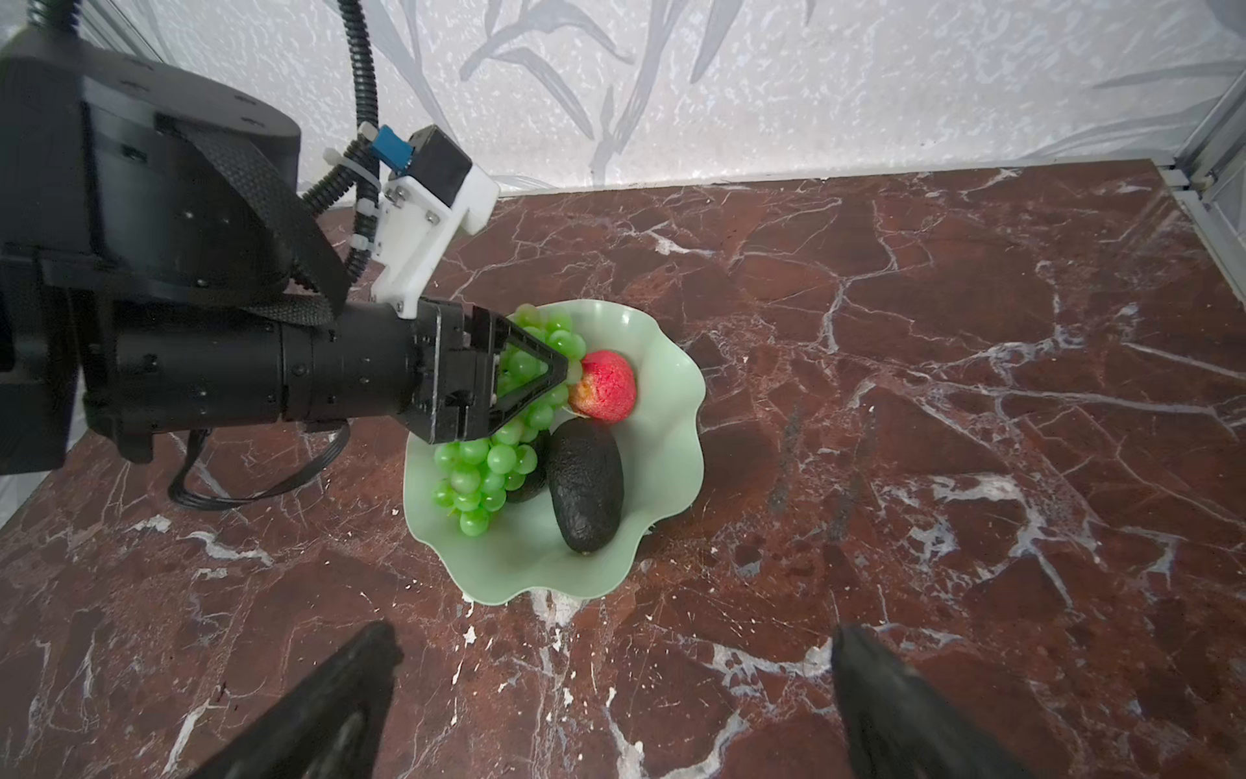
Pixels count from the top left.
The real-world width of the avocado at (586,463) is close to 5.1cm.
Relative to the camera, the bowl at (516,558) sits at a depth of 30.2cm.
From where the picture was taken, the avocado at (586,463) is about 30.5cm away.
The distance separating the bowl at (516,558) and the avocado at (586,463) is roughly 7.7cm.
